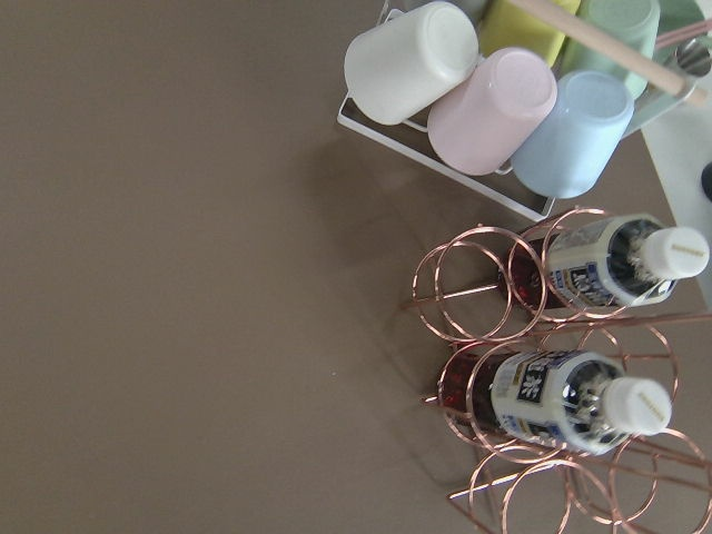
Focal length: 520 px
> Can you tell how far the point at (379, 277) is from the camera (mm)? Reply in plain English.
Looks like 501 millimeters.
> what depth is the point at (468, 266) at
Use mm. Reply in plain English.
521 millimeters from the camera.
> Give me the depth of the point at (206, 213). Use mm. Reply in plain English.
About 477 millimeters.
